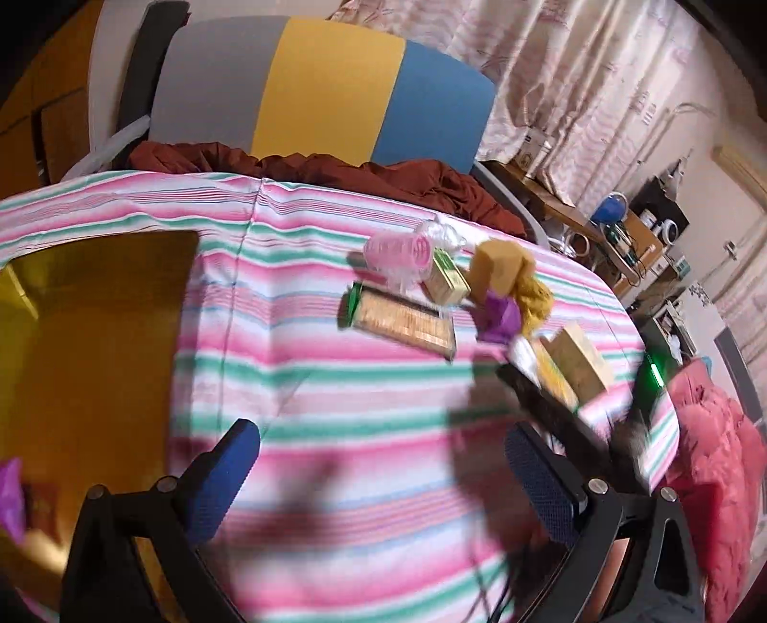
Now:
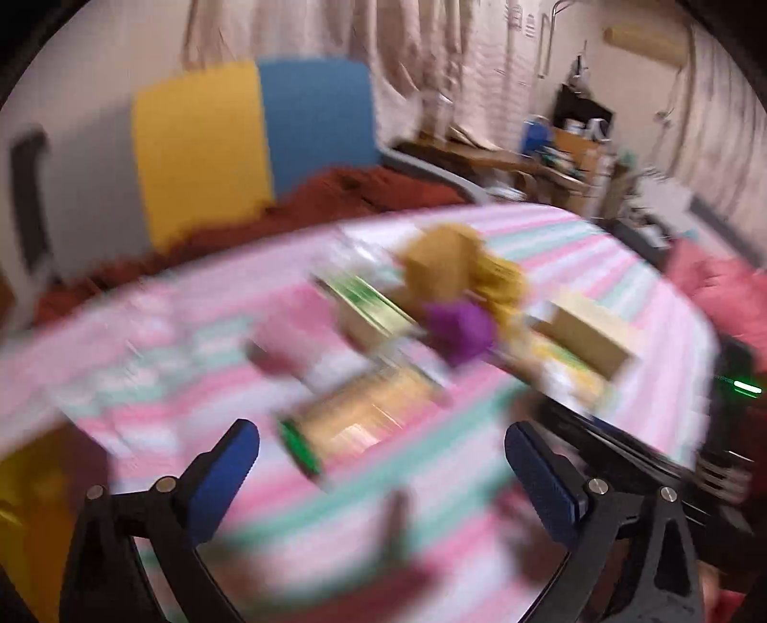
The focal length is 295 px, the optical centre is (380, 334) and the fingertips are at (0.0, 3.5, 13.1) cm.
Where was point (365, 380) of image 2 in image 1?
[418, 307]
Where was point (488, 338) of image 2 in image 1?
[514, 329]
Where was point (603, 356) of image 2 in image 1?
[585, 386]
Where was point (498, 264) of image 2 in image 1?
[541, 287]
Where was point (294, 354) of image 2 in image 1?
[384, 274]
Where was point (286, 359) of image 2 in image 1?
[378, 274]
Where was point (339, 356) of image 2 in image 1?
[412, 291]
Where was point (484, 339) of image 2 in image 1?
[512, 328]
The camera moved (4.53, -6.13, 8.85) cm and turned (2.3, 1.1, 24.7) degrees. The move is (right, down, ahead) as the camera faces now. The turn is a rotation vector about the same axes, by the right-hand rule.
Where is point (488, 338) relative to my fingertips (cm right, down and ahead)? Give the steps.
Same point in image 1: (514, 329)
Lens distortion: too large to triangulate
Depth ~ 23.1 cm
Right of the camera ~ 8.8 cm
Down from the camera ~ 0.3 cm
Offset = (right, down, depth) - fingertips = (8.8, 0.3, 23.1) - (0.0, 3.5, 13.1) = (8.8, -3.2, 10.0) cm
Is that point where the fingertips would close? no
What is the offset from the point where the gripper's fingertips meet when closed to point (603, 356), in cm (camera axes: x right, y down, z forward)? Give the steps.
Same point in image 1: (585, 386)
Lens distortion: too large to triangulate
Depth ~ 20.9 cm
Right of the camera ~ 20.1 cm
Down from the camera ~ 1.9 cm
Offset = (right, down, depth) - fingertips = (20.1, 1.9, 20.9) - (0.0, 3.5, 13.1) = (20.1, -1.6, 7.8) cm
Is that point where the fingertips would close? no
